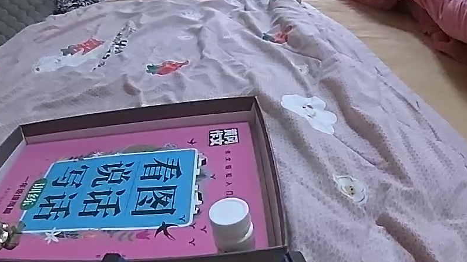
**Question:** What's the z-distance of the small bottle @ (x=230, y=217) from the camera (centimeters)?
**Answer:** 22.2 cm

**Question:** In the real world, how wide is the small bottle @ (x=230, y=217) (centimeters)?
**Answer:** 2.4 cm

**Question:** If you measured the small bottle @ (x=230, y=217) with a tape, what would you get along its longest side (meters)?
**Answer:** 0.035 m

